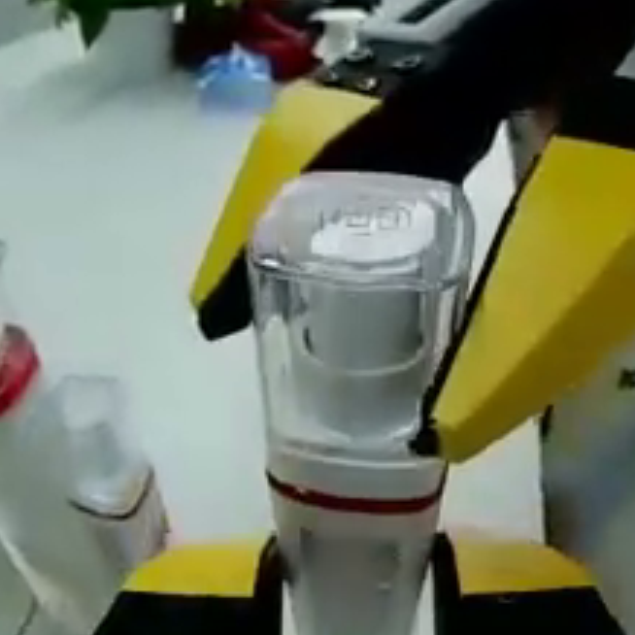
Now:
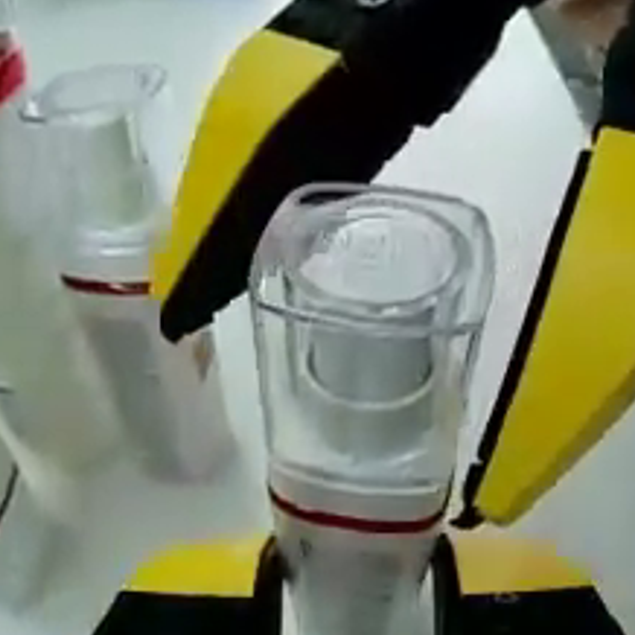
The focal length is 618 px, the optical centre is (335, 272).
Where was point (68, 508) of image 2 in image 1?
[80, 621]
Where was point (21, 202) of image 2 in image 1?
[42, 448]
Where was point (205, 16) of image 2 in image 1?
[211, 147]
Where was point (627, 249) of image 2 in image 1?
moved
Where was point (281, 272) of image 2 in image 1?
moved
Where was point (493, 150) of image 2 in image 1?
hidden
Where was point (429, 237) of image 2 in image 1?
moved
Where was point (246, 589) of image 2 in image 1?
on the gripper
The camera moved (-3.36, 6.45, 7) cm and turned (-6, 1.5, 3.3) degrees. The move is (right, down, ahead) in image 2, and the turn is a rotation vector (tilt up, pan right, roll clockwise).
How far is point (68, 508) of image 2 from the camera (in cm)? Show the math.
Match in image 1: (80, 621)
Lens distortion: too large to triangulate
Estimated depth: about 17.1 cm
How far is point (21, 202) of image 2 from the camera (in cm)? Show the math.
Match in image 1: (42, 448)
Lens distortion: too large to triangulate
Estimated depth: about 12.9 cm
